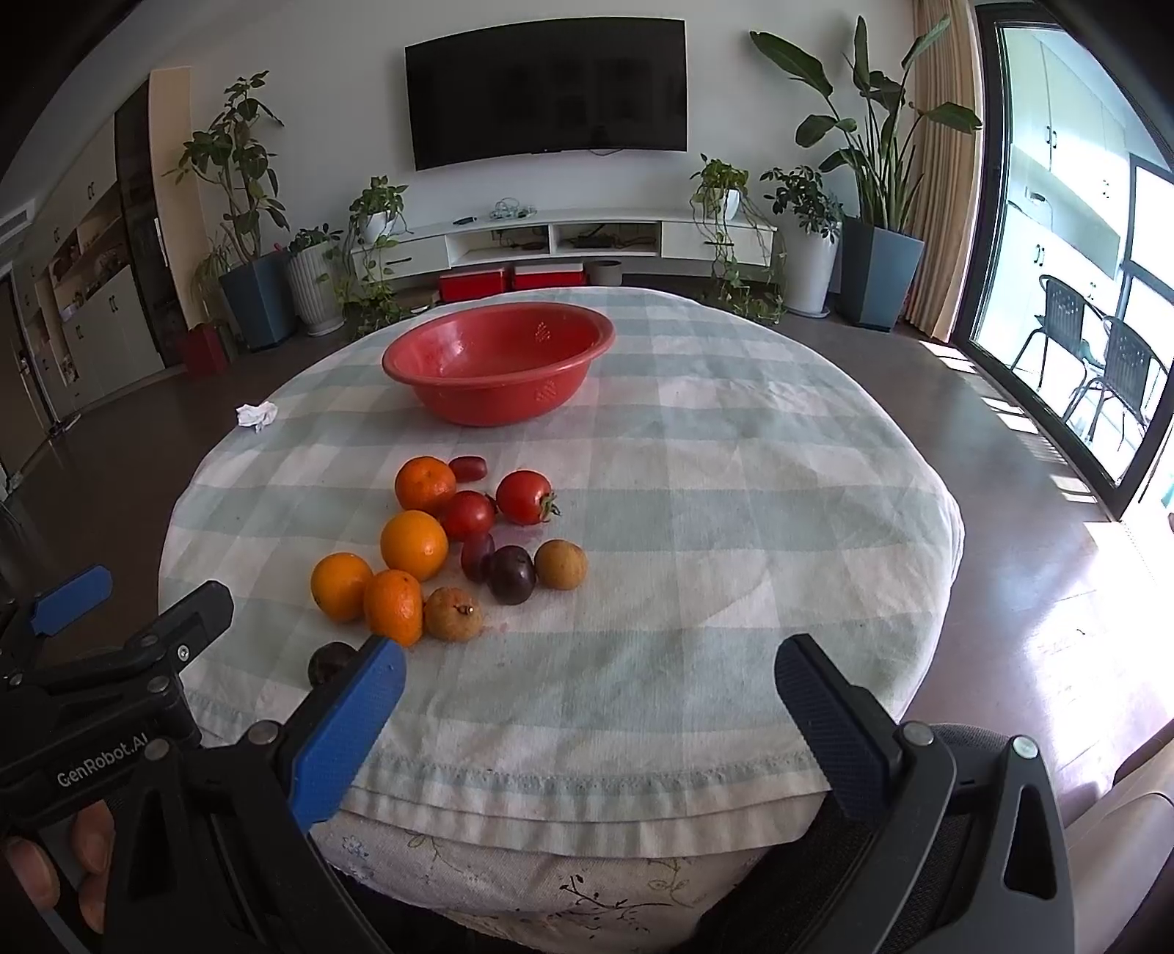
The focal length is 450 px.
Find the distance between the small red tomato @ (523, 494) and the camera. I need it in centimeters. Approximately 26 cm
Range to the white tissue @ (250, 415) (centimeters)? Approximately 37 cm
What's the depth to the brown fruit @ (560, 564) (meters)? Approximately 0.23 m
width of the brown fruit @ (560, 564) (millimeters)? Approximately 27 mm
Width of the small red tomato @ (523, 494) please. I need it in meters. Approximately 0.03 m
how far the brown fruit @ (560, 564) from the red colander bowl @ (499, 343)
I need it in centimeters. Approximately 29 cm
